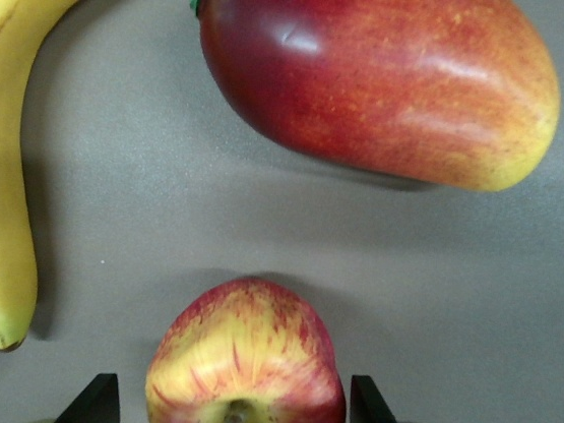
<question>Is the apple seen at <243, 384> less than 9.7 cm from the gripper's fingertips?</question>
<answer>yes</answer>
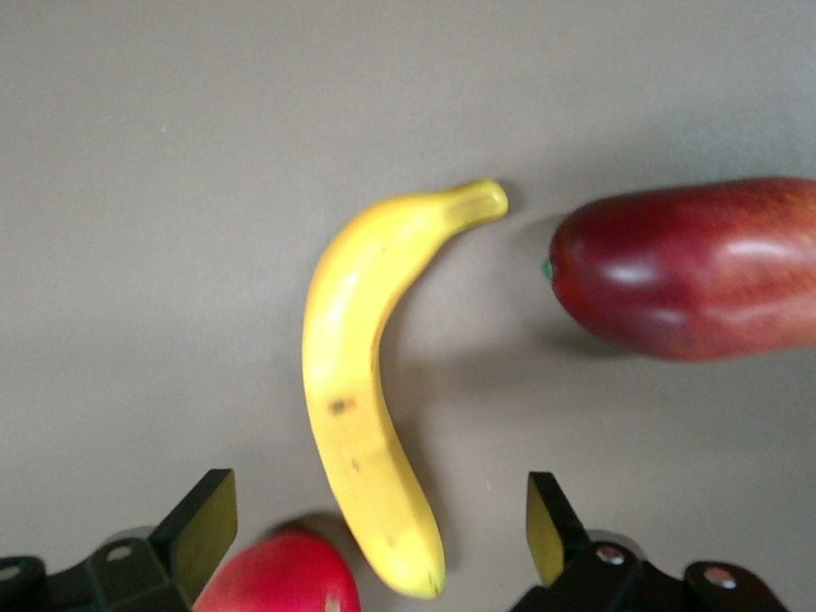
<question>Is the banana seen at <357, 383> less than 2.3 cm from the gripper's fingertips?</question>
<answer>no</answer>
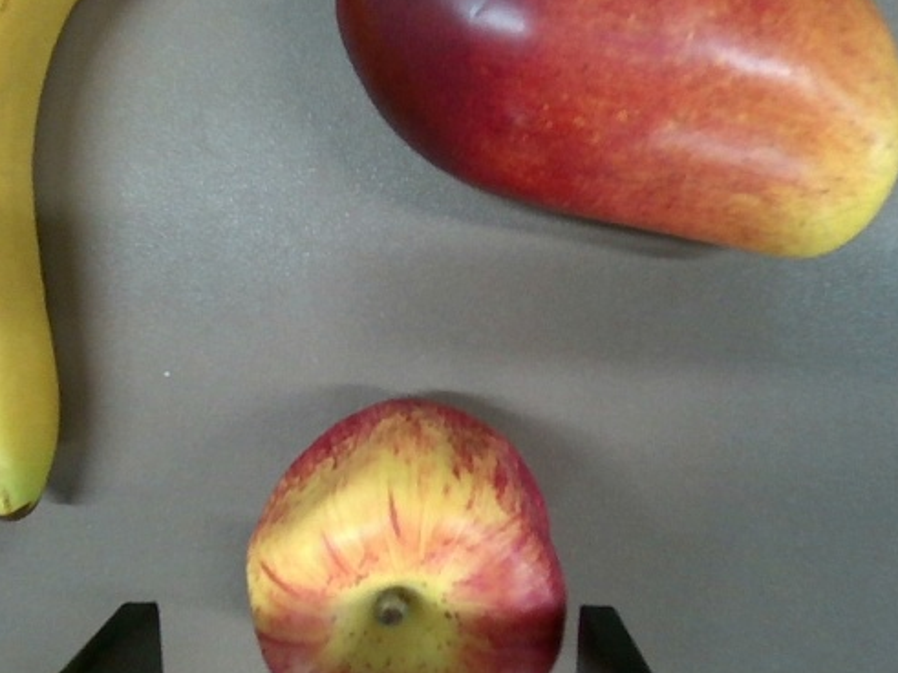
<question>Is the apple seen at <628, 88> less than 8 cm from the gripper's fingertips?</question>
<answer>no</answer>
